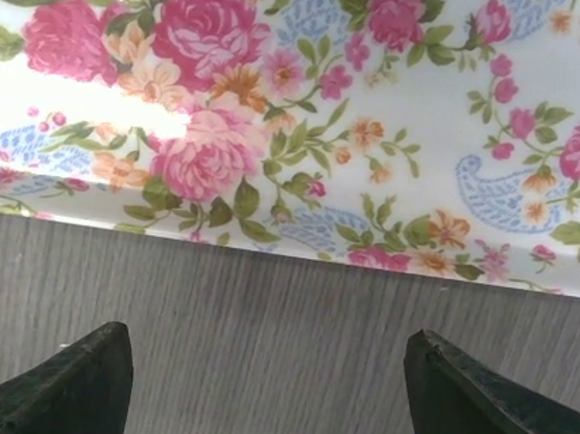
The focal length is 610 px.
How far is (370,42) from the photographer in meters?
0.187

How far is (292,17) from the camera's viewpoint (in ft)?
0.601

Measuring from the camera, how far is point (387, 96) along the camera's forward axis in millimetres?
190

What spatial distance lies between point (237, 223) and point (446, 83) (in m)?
0.077

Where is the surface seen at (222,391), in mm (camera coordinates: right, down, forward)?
(-23, 60, 206)

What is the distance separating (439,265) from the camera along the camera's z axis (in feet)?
0.624

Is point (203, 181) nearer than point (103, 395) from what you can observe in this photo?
No

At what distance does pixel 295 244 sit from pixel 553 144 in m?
0.090

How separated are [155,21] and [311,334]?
4.31 inches

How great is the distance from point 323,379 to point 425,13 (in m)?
0.122

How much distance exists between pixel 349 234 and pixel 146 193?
0.064 m

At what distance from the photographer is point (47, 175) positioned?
7.23 inches

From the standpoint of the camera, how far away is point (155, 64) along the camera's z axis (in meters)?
0.182

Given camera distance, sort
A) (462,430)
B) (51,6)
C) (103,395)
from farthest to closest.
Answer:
(51,6)
(103,395)
(462,430)

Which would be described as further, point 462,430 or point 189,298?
point 189,298

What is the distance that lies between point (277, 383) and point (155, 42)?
117mm

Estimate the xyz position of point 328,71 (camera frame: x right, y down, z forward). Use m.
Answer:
(0.011, -0.043, 0.187)

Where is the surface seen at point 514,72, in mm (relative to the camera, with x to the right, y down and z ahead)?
(69, -44, 193)

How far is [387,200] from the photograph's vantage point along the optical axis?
19.7cm

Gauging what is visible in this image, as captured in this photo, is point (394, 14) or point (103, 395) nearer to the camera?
point (103, 395)

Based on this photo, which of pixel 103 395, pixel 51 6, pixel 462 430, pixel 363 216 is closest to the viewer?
pixel 462 430

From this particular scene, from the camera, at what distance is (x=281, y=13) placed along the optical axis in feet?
0.599

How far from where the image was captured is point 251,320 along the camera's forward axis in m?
0.202
